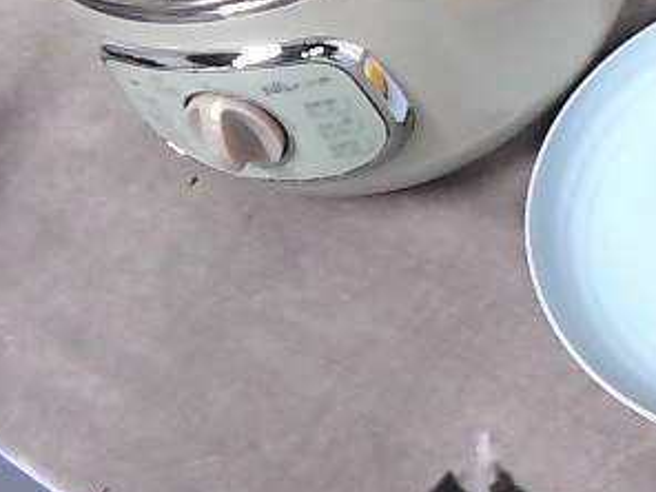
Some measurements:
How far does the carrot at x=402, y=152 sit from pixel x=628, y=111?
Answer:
I don't see the carrot anywhere in the frame.
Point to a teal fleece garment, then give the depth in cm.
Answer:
I don't see the teal fleece garment anywhere in the frame.
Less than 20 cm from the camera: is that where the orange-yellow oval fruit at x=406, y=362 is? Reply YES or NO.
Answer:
I can't see the orange-yellow oval fruit here.
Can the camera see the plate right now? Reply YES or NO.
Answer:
YES
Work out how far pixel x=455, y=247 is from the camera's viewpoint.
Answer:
roughly 42.6 cm
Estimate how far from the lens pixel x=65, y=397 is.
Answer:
roughly 47.6 cm
